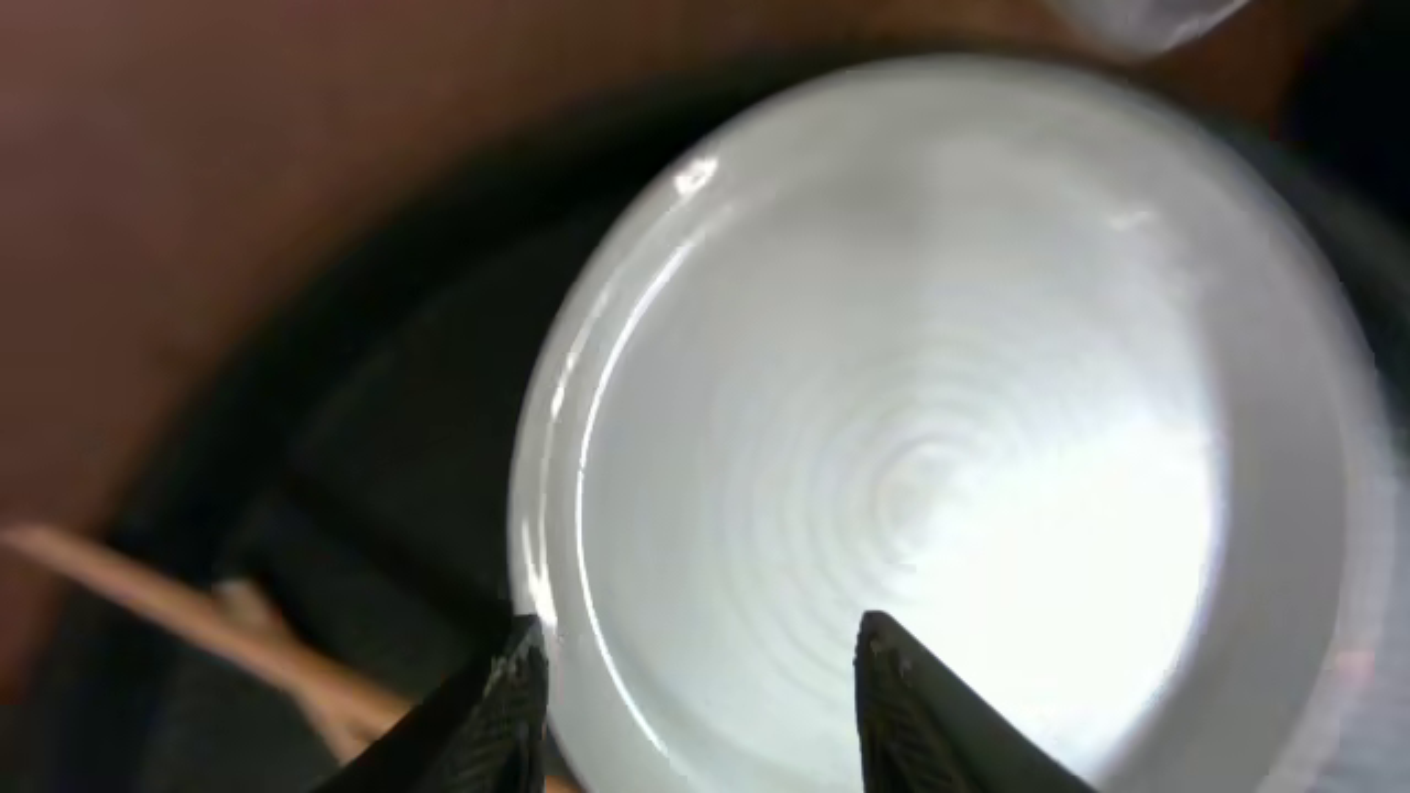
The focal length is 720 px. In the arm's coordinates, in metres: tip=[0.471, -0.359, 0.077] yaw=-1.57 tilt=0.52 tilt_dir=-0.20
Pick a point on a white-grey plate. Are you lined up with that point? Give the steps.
White-grey plate: at (952, 388)
Spot straight below the gripper: (665, 554)
Error right in the picture ≈ 0.073 m
Error up in the picture ≈ 0.042 m
Picture right, in the arm's axes = (cos(yaw), sin(yaw)) = (cos(-1.57), sin(-1.57)) = (0.001, -1.000)
Picture up, in the arm's axes = (-sin(yaw), cos(yaw)) = (1.000, 0.001)
Move = error right · picture right + error up · picture up = 0.073 · (0.001, -1.000) + 0.042 · (1.000, 0.001) = (0.042, -0.073) m
Goal = tip + move = (0.471, -0.359) + (0.042, -0.073) = (0.513, -0.432) m
Length of the move = √(0.042² + (-0.073)²) = 0.084 m
Lined up (within 0.02 m)? 0.084 ≥ 0.02, so no
